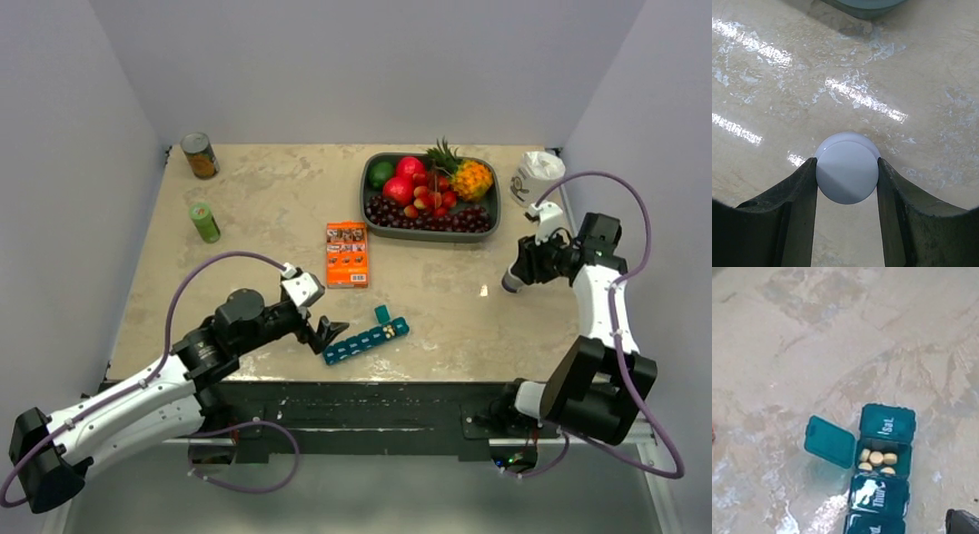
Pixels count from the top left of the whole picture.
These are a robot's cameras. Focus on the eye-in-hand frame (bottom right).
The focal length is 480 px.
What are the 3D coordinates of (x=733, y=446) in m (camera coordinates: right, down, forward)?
(-0.085, 0.035, 0.360)

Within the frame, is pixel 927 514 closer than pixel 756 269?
Yes

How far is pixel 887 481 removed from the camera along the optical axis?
32.6 cm

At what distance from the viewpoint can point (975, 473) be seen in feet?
1.180

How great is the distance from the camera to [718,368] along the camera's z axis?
0.398m

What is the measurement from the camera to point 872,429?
349mm

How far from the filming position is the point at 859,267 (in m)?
0.472

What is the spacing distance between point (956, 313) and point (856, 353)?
10.5 cm

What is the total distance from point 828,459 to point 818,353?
120mm

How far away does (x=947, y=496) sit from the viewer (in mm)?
348

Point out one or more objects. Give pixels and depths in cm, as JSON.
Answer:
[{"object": "pills", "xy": [877, 460], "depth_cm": 35.2}]

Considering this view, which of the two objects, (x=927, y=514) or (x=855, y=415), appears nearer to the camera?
(x=927, y=514)

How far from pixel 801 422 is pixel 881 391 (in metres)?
0.071

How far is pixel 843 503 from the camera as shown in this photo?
1.116ft

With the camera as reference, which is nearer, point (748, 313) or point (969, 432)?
point (969, 432)

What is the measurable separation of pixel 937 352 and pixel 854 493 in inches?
6.40

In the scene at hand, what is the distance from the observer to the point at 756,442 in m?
0.363

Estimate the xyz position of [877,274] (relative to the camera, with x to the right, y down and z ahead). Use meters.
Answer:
(0.030, -0.119, 0.468)
